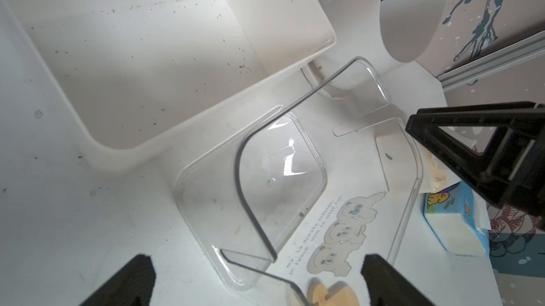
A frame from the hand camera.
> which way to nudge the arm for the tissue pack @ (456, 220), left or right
right
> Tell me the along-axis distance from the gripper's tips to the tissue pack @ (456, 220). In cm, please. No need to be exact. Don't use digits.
twenty-one centimetres
